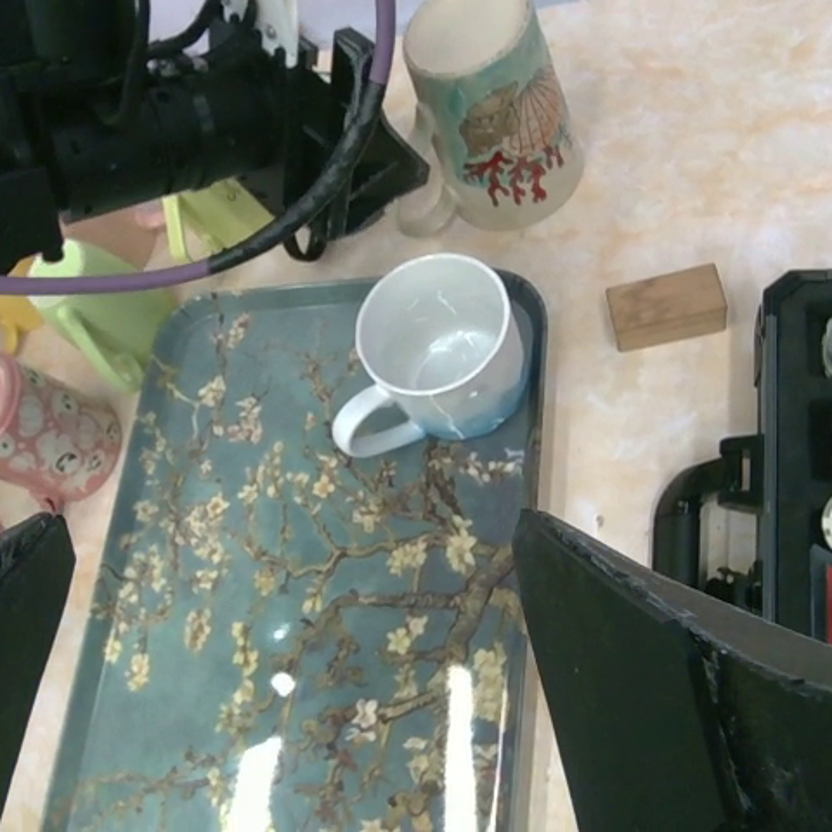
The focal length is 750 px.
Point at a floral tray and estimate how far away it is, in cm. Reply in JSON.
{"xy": [302, 671], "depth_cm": 46.9}
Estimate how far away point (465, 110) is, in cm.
43.0
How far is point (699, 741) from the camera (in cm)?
8.0
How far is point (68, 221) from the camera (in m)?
0.319
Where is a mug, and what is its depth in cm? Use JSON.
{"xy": [491, 122], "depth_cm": 43.6}
